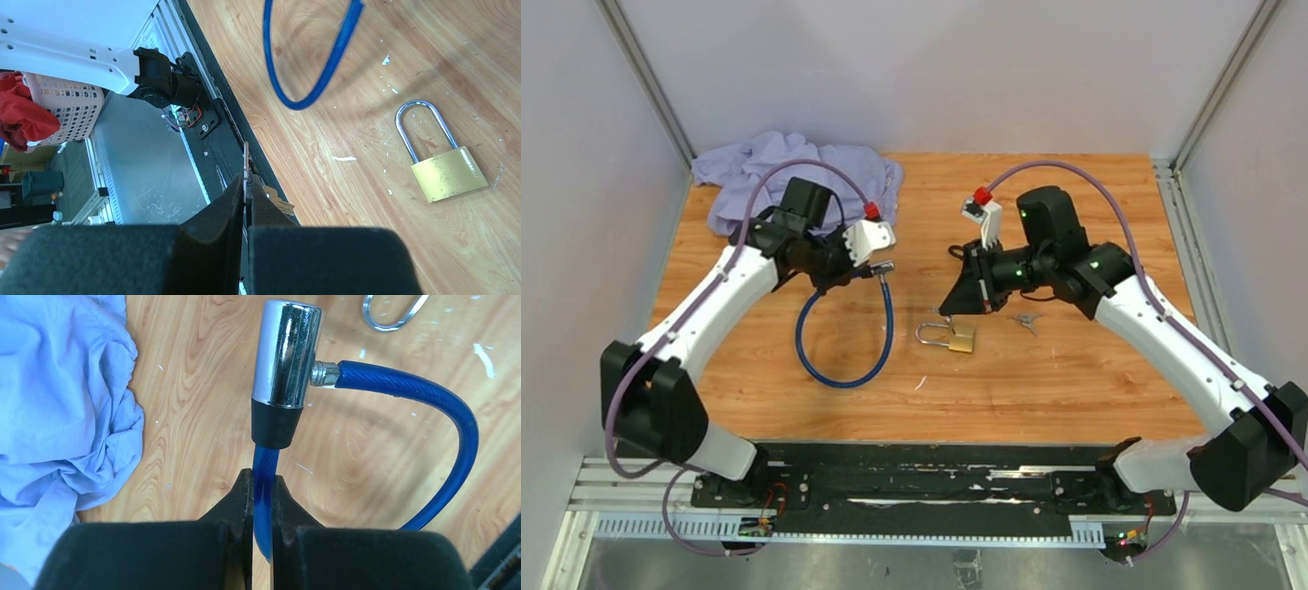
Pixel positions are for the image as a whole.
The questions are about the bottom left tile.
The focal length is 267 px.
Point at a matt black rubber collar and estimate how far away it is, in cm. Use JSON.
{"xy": [276, 424], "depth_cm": 11.2}
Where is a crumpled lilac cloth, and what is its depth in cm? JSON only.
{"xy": [55, 406], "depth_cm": 26.3}
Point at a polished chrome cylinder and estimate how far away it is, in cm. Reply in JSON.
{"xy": [288, 354], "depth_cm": 9.9}
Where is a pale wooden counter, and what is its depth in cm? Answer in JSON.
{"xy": [381, 479], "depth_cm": 28.6}
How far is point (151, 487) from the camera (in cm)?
34.9
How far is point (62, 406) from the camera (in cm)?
26.6
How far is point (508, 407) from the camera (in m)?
0.245
